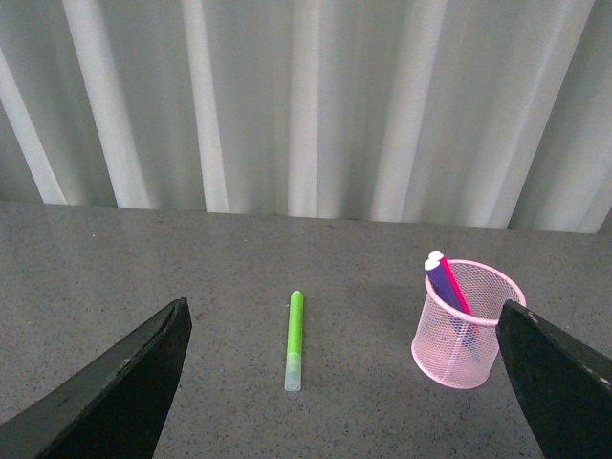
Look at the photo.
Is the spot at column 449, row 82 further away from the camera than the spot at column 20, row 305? Yes.
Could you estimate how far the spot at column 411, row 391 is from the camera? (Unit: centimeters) 37.2 centimetres.
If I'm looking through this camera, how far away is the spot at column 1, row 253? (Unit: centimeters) 54.6 centimetres.
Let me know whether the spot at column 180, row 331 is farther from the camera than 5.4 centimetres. Yes.
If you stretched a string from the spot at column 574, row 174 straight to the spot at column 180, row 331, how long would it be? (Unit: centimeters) 70.7 centimetres.
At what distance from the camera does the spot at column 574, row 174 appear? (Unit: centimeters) 61.2 centimetres.
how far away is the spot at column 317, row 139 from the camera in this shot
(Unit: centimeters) 57.3 centimetres.
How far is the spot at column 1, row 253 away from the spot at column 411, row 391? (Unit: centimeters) 58.5 centimetres.
